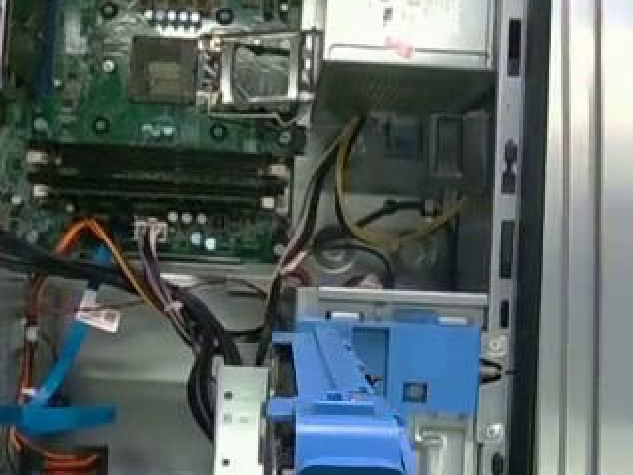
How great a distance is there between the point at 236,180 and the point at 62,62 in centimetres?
13.5

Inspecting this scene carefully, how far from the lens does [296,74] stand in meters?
0.501

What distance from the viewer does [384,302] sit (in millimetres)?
360

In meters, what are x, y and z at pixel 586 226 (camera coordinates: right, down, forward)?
(0.180, -0.008, 0.538)

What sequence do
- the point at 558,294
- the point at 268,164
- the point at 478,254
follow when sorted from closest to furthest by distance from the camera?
the point at 478,254, the point at 268,164, the point at 558,294

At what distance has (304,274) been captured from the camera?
491 mm

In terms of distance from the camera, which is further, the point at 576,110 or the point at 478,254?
the point at 576,110

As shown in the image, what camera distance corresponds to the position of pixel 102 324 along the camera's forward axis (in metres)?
0.452

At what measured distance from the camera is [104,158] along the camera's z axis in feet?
1.616

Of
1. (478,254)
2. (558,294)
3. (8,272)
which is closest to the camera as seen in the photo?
(478,254)

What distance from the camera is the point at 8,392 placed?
1.368 feet

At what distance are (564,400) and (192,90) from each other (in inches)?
12.49

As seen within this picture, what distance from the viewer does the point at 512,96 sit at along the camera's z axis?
0.362 metres

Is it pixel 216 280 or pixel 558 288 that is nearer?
pixel 216 280

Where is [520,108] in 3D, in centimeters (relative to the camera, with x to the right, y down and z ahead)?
(9.2, -5.8, 36.2)

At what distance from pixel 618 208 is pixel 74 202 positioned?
0.357 meters

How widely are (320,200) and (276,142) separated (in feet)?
0.152

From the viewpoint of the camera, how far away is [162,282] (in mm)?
447

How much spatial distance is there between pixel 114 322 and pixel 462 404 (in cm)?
20.9

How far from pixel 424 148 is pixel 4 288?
27.2 cm

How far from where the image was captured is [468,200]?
44.3 centimetres

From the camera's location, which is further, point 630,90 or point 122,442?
point 630,90

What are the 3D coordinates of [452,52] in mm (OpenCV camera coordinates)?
(63, -86, 371)
